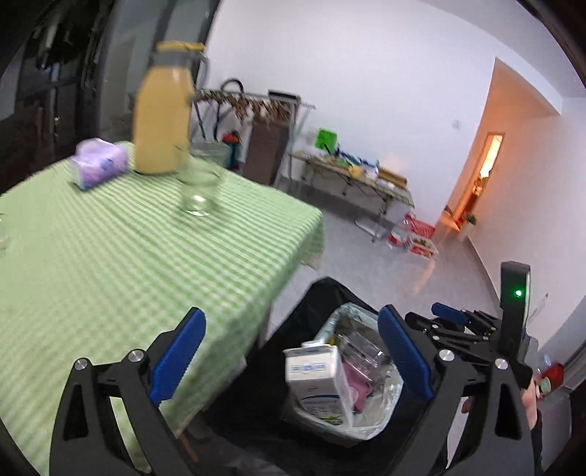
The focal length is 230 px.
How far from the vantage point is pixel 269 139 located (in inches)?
79.69

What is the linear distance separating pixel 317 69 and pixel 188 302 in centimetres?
247.4

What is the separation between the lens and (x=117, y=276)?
199 millimetres

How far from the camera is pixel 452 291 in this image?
5.342 ft

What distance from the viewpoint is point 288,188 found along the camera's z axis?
2.396m

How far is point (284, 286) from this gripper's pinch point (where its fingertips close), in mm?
176

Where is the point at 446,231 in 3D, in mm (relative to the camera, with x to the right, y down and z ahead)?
(2345, -241, 2819)

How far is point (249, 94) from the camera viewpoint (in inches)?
70.59

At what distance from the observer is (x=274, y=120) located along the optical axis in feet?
6.210

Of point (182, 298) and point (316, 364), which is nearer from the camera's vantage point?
point (182, 298)

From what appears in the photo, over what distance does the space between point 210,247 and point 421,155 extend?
86.98 inches

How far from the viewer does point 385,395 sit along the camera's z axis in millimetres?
360

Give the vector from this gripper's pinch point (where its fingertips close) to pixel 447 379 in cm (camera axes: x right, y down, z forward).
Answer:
(5.3, 1.0, -7.8)

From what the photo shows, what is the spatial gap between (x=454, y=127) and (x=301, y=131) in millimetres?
1594

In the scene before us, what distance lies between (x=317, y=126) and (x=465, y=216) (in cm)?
265.1

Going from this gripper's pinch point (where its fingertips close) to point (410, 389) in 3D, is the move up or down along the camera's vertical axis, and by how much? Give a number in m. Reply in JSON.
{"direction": "down", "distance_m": 0.021}

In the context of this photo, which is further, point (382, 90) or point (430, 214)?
point (430, 214)

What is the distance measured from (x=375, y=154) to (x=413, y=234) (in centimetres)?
88.3

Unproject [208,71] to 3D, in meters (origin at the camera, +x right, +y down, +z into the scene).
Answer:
(-0.977, -2.099, 1.938)

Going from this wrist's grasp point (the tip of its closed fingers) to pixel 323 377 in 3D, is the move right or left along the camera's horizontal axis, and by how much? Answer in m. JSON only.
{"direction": "right", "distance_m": 0.047}

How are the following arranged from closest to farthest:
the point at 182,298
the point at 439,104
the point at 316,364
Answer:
the point at 182,298, the point at 316,364, the point at 439,104

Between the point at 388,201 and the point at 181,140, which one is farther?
the point at 388,201

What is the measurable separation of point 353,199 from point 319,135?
754 millimetres

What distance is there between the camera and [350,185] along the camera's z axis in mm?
2184

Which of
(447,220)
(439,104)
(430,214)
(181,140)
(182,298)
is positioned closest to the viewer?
(182,298)

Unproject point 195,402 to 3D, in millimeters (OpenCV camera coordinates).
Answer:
(-85, 138, 153)

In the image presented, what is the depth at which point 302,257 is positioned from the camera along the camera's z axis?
1.196ft
